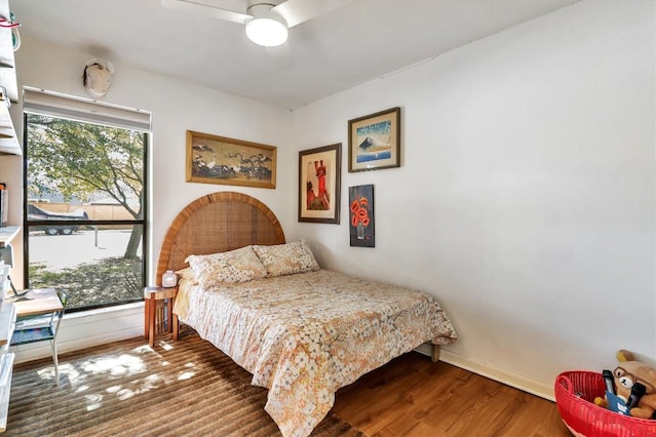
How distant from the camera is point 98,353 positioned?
2574mm

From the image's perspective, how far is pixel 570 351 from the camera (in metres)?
2.01

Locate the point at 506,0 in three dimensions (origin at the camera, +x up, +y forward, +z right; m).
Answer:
(1.37, 1.96, 1.12)

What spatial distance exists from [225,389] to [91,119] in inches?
98.5

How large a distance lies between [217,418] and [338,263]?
195 cm

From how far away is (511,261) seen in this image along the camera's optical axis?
7.38ft

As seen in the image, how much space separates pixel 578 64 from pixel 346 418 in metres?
2.63

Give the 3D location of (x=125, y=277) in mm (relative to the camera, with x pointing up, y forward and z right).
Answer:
(-570, 3016, -1953)

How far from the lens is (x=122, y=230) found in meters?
2.97

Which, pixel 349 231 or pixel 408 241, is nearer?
pixel 408 241

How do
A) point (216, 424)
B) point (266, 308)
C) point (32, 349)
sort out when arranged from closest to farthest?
point (216, 424)
point (266, 308)
point (32, 349)

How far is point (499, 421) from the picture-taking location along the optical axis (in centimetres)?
185

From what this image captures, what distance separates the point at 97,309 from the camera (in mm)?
2831

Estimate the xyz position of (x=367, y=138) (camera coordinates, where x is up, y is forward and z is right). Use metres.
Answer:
(0.80, 3.14, 0.39)

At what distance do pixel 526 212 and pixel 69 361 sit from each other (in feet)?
11.8

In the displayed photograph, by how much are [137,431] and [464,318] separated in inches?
90.4

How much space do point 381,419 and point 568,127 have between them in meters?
2.17

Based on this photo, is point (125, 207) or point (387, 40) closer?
point (387, 40)

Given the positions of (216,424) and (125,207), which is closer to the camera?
(216,424)

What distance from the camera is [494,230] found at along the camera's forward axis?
233 cm

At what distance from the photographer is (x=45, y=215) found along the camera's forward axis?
2.60m

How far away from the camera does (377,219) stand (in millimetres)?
3073

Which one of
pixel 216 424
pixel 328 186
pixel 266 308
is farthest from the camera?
pixel 328 186
